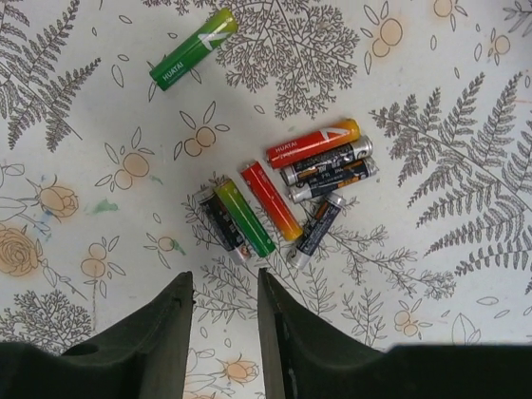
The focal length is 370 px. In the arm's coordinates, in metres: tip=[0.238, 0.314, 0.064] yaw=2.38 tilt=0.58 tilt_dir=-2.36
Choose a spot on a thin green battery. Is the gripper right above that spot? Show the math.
Thin green battery: at (216, 30)
Spot straight below the gripper: (224, 247)
Offset right in the image ≈ -0.003 m
Offset up in the image ≈ 0.098 m
Image right, in the arm's axes = (cos(yaw), sin(yaw)) = (cos(2.38), sin(2.38)) = (-0.724, 0.690)
Image up, in the arm's axes = (-sin(yaw), cos(yaw)) = (-0.690, -0.724)
Move = offset right × image right + offset up × image up = -0.003 × (-0.724, 0.690) + 0.098 × (-0.690, -0.724) = (-0.065, -0.073) m
Goal = tip + move = (0.238, 0.314) + (-0.065, -0.073) = (0.173, 0.241) m
Distance to move = √((-0.065)² + (-0.073)²) = 0.098 m
Lined up (within 0.02 m)? 0.098 ≥ 0.02, so no
